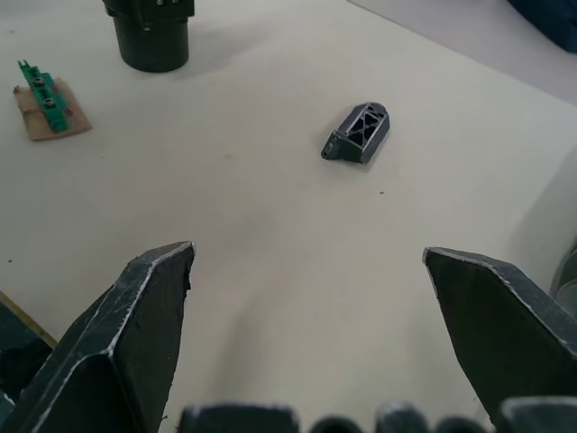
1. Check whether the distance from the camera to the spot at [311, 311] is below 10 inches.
yes
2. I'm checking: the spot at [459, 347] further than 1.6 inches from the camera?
yes
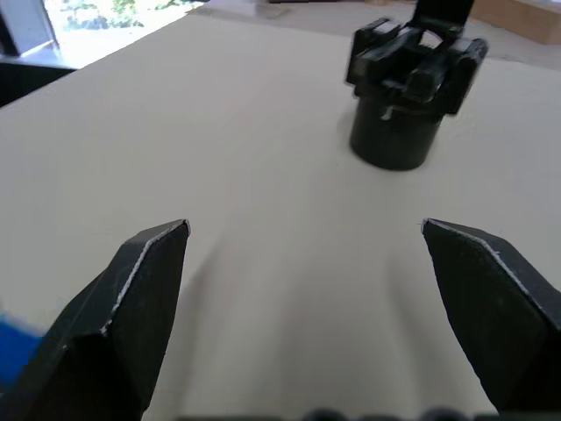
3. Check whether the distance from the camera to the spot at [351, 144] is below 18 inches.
yes
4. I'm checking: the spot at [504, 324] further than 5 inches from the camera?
no
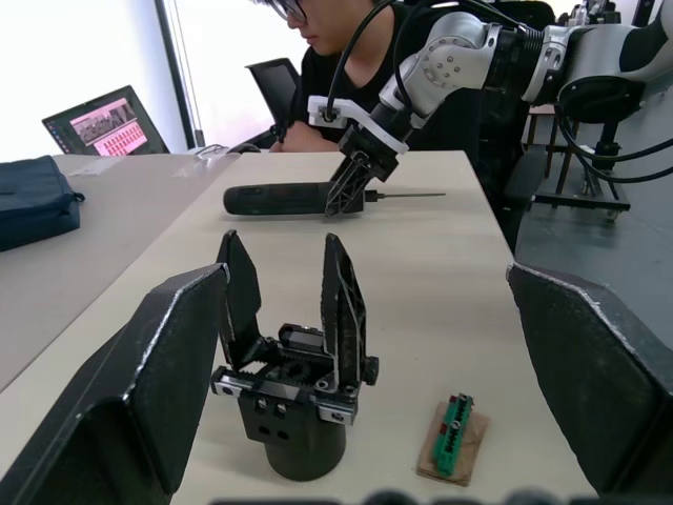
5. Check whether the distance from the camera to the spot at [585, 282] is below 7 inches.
yes
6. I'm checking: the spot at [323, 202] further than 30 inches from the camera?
no
